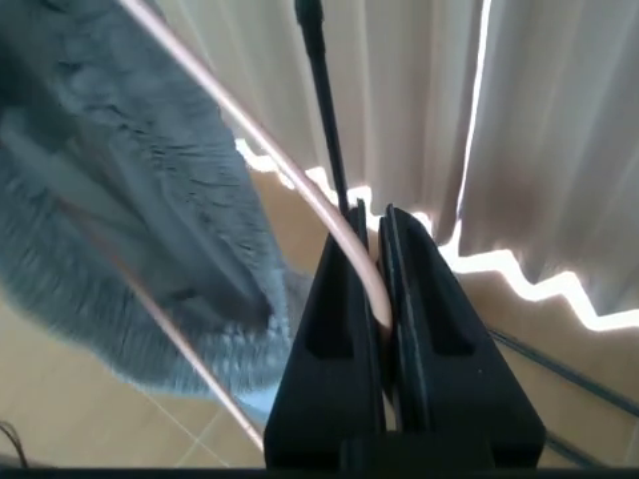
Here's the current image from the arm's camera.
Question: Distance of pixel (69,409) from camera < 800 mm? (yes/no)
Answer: no

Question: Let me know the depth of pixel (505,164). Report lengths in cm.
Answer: about 87.1 cm

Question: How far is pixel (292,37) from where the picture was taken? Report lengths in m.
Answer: about 0.937 m

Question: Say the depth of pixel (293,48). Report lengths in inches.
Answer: about 37.8 in

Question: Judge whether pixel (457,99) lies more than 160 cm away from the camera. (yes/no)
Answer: no

